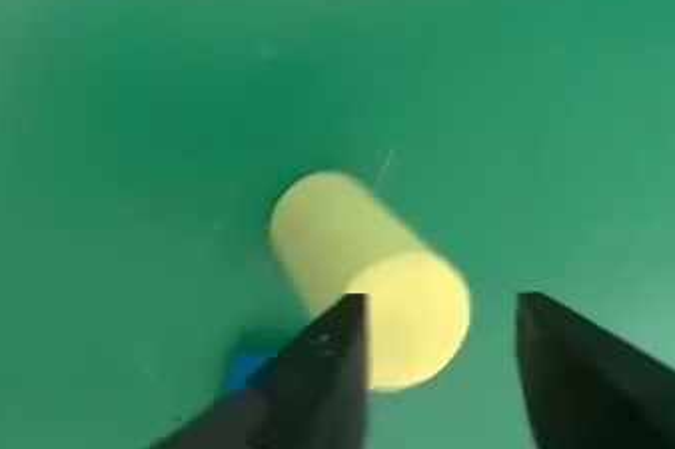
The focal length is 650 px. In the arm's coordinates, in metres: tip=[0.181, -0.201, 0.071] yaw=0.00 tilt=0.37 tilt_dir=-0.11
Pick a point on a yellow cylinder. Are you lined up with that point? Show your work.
Yellow cylinder: pixel (372, 278)
Going straight down, the gripper lands at: (409, 291)
Offset right in the picture ≈ -0.007 m
Offset up in the picture ≈ 0.004 m
Picture right, in the arm's axes = (cos(yaw), sin(yaw)) = (cos(0.00), sin(0.00)) = (1.000, 0.000)
Picture up, in the arm's axes = (-sin(yaw), cos(yaw)) = (0.000, 1.000)
Move = offset right × picture right + offset up × picture up = -0.007 × (1.000, 0.000) + 0.004 × (0.000, 1.000) = (-0.007, 0.004) m
New position = tip + move = (0.181, -0.201) + (-0.007, 0.004) = (0.174, -0.197) m
Distance to move = √((-0.007)² + 0.004²) = 0.008 m
Lined up (within 0.02 m)? 0.008 < 0.02, so yes
